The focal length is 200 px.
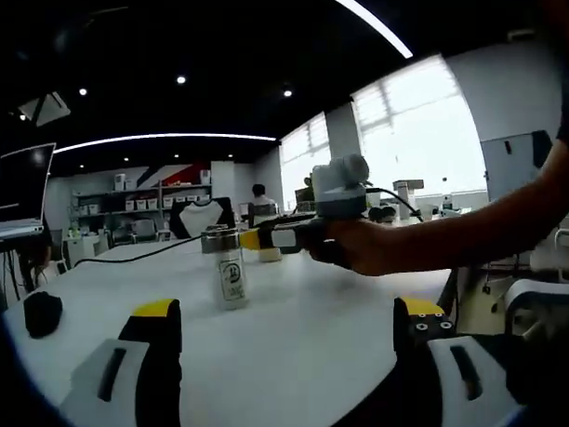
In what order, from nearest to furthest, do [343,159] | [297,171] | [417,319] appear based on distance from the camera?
[417,319], [343,159], [297,171]

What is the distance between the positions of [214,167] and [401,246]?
5510 millimetres

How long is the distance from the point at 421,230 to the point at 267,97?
140.86 inches

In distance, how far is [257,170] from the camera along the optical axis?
5.667 m

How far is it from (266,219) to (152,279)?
0.262 meters

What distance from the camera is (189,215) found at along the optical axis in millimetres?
1230

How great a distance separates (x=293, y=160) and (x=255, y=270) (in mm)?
4055

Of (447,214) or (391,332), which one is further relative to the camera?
(447,214)

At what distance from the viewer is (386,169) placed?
91.74 inches

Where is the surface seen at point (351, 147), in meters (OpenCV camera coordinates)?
(1.027, -1.014, 2.749)

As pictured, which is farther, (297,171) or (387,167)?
(297,171)

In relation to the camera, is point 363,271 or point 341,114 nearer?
point 363,271

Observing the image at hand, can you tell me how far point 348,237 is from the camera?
213 mm

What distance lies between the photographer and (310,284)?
0.257 m

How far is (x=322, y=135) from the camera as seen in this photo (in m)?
3.363

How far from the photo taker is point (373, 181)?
2.536 metres

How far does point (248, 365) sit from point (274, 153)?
4.960 meters

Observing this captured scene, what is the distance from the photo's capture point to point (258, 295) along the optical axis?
9.16 inches

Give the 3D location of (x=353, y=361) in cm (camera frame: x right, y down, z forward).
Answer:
(4.5, 9.7, 9.5)

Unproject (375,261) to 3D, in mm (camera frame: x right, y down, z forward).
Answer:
(101, 54, 197)

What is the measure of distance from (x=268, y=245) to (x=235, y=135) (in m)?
3.976

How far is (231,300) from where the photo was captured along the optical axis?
0.191m

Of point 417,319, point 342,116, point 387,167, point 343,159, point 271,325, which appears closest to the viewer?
point 417,319
